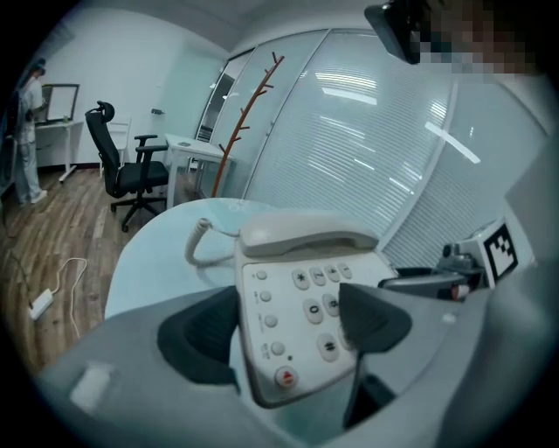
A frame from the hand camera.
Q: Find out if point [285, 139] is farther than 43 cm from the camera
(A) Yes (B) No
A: (A)
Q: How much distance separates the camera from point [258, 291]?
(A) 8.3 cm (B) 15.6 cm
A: (A)
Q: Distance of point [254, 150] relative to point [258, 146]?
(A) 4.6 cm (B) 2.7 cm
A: (A)
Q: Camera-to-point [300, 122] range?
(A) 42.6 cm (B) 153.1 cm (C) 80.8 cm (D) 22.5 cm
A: (C)
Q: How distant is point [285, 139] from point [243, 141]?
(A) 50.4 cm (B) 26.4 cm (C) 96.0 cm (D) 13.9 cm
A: (A)
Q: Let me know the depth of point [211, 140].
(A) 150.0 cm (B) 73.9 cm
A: (A)
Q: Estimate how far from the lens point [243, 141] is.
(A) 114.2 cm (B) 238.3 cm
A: (A)
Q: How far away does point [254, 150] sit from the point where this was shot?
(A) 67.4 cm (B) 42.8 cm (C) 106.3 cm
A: (C)
